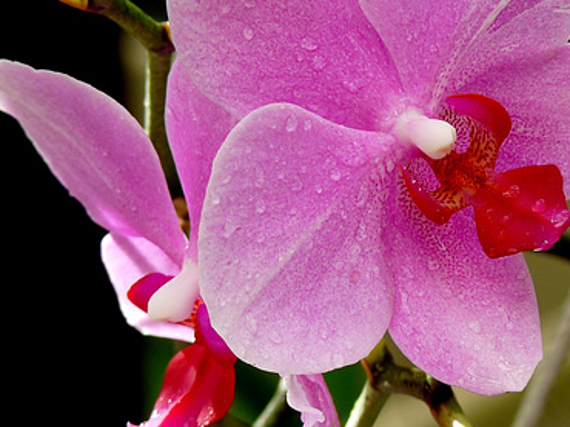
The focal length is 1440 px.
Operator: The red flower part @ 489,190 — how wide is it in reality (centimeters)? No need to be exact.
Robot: roughly 3cm
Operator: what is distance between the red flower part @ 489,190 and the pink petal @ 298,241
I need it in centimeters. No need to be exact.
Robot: Somewhere around 3cm.
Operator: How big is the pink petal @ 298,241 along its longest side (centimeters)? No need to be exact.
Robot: Estimated 4cm.
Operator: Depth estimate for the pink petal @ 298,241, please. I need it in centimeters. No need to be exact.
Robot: About 22cm from the camera.
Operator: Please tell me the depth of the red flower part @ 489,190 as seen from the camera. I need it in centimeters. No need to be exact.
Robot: Estimated at 23cm.
